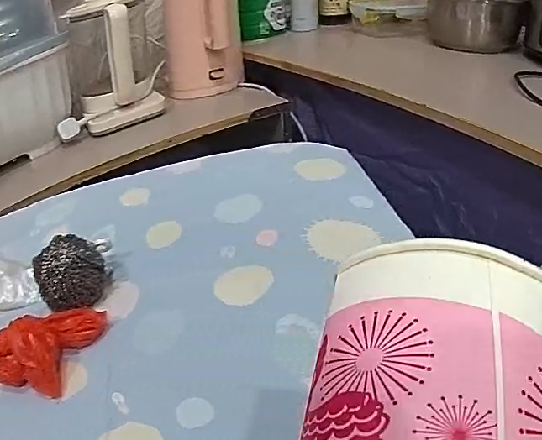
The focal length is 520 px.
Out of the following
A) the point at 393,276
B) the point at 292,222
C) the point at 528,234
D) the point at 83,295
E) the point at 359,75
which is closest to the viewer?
the point at 393,276

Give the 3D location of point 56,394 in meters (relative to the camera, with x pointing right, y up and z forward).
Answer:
(-0.151, -0.104, 0.316)

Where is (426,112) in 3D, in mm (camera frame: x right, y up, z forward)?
(180, 135, 602)

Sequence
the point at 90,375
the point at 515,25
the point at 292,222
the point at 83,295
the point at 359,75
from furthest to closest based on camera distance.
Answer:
the point at 515,25
the point at 359,75
the point at 292,222
the point at 83,295
the point at 90,375

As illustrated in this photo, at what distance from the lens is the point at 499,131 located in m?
0.517

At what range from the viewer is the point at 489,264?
0.105 m

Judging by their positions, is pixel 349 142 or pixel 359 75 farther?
pixel 349 142

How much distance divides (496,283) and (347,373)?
0.037 meters

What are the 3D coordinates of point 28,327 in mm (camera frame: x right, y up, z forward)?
(-174, -61, 330)

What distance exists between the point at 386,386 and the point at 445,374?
0.011 m

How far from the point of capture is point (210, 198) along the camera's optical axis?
49.8 cm

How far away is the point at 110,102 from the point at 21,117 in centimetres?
15.8

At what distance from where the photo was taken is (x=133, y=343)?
0.351m

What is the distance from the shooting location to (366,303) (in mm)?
109

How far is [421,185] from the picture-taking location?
2.485 ft

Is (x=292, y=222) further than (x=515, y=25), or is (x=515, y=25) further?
(x=515, y=25)

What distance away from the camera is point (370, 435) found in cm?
8.5

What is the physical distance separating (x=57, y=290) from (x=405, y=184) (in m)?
0.567

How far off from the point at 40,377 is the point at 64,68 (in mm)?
624

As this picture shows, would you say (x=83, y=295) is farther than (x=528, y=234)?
No

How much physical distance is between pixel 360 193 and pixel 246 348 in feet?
0.722

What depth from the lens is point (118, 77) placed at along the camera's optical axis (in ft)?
2.633

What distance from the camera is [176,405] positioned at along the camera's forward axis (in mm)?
297
